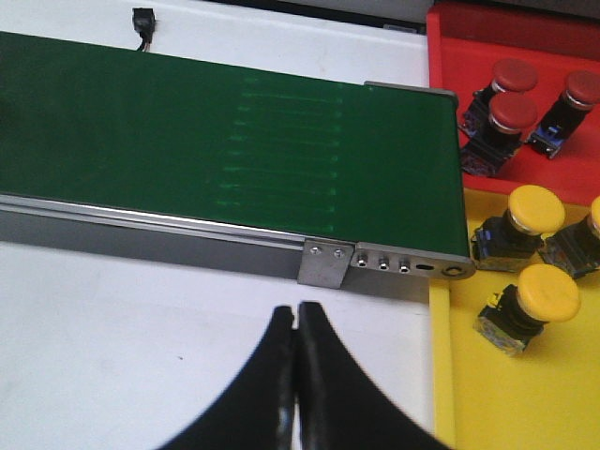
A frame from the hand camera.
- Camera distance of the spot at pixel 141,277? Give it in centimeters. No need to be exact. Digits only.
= 35
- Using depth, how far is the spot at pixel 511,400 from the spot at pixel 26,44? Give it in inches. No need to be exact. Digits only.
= 18
